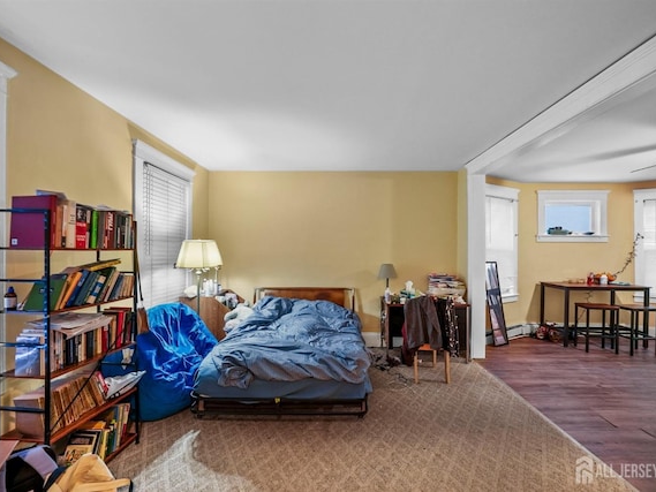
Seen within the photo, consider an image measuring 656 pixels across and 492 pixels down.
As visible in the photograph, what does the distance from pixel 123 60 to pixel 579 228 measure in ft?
21.6

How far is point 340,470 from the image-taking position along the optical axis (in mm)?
2134

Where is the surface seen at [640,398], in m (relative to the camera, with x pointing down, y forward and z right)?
(1.47, 3.16, 3.01)

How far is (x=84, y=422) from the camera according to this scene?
6.46ft

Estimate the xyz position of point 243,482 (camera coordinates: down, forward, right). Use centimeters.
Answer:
(146, 203, -52)

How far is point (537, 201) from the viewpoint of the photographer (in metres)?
5.47

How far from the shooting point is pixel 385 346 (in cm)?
480

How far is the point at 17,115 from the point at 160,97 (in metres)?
0.90

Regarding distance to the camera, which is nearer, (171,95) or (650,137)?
(171,95)

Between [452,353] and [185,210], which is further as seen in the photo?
[185,210]

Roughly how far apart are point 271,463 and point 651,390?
3.83 meters

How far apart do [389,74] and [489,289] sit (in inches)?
155

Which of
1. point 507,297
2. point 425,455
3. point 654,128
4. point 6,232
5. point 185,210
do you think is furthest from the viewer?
point 507,297

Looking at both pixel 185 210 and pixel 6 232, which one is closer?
pixel 6 232

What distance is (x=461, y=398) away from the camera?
317cm

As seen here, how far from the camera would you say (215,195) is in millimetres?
4976

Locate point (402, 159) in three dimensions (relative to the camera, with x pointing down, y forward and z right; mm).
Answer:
(-1134, 4311, 983)

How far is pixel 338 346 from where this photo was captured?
302 centimetres

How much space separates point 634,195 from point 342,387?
234 inches

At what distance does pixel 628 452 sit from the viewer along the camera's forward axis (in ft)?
7.66

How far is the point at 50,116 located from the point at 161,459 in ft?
8.03

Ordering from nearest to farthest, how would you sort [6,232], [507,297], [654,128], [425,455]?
[6,232] < [425,455] < [654,128] < [507,297]

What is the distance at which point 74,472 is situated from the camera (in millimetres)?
1400
